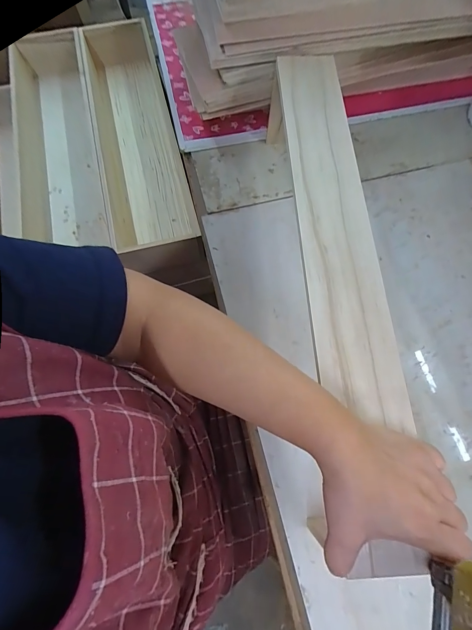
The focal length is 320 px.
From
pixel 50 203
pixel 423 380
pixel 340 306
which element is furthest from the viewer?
pixel 50 203

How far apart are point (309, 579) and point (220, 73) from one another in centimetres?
64.5

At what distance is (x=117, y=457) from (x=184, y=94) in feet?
2.052

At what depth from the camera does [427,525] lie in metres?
0.218

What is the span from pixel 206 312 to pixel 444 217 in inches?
17.23

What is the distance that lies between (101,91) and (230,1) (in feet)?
1.485

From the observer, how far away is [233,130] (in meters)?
0.545

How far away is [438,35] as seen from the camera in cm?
46.8

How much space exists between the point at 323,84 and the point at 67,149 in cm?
56.2

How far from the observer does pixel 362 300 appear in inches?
12.06

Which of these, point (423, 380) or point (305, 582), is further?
point (423, 380)

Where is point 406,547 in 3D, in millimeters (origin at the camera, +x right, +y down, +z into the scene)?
(128, 175, 241)

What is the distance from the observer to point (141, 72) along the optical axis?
2.467ft

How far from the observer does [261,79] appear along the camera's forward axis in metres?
0.471

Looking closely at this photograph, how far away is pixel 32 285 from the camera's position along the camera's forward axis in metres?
0.204

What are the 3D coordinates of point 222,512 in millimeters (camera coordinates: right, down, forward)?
(-17, 239, 388)

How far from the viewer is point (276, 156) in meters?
0.532

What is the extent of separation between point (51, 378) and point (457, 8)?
67.9 centimetres

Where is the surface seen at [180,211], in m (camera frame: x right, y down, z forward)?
(-0.106, -0.196, 0.610)

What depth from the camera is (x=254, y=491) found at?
1.481 ft

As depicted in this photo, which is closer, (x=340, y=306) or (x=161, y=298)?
(x=161, y=298)

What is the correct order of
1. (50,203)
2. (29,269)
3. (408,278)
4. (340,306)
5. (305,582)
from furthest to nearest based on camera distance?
(50,203) > (408,278) > (305,582) > (340,306) > (29,269)

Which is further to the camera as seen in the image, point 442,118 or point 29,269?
point 442,118
